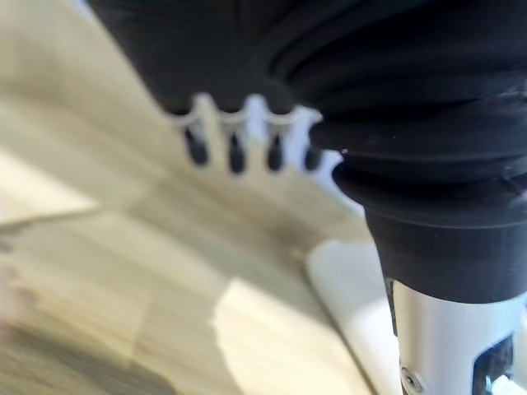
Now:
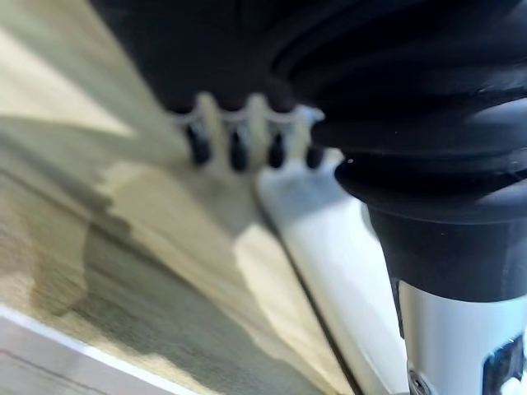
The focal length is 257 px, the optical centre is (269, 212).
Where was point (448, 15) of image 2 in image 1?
on the gripper
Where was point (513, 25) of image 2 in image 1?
on the gripper
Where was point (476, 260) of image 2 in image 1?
on the gripper
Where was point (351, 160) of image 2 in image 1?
on the gripper
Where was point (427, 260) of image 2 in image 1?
on the gripper
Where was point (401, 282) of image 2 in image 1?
on the gripper
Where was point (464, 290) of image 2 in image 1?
on the gripper
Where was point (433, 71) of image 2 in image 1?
on the gripper
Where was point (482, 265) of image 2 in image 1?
on the gripper
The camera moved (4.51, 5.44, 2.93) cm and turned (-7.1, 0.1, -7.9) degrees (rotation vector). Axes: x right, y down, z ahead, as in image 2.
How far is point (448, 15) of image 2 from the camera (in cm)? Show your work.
Same point in image 1: it moves with the camera, so can't triangulate
Depth ≈ 4.3 cm
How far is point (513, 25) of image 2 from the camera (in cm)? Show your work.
Same point in image 1: it moves with the camera, so can't triangulate
Depth ≈ 4.3 cm
